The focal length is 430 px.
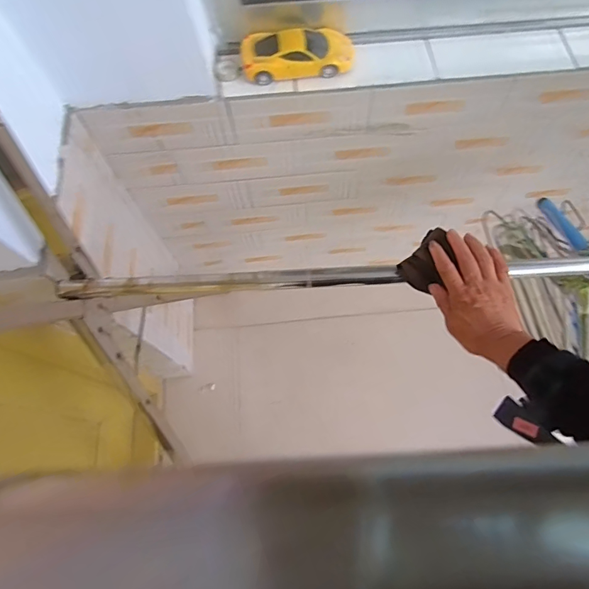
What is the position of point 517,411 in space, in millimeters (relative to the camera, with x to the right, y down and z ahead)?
(237, 123, 454)

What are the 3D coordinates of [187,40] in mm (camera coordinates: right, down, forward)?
(-187, -447, 735)

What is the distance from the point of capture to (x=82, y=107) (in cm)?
73.6

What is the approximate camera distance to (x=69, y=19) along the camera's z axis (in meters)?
0.65

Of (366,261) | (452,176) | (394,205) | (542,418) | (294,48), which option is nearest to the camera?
(542,418)

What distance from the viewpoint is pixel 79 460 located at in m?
1.00

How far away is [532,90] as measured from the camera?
2.458ft

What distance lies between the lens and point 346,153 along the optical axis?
887 millimetres

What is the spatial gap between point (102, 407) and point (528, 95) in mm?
1189

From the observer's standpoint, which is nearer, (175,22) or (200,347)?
(175,22)

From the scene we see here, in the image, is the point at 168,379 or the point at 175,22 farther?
the point at 168,379

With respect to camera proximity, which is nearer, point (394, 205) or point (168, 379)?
point (394, 205)

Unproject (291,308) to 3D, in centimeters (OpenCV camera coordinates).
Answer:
(-0.7, 4.7, 161.8)

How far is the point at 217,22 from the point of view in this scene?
28.33 inches

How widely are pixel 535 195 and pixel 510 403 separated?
84.5 centimetres

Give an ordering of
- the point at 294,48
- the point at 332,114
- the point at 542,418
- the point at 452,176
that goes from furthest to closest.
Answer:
the point at 452,176
the point at 332,114
the point at 294,48
the point at 542,418

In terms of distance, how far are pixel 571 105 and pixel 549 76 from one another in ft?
0.46

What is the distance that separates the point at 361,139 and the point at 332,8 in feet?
0.78

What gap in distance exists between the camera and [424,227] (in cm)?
120.5

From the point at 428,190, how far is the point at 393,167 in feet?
0.53

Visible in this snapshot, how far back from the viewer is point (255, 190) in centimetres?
100.4

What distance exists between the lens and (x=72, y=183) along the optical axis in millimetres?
711

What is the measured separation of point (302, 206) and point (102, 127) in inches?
19.04
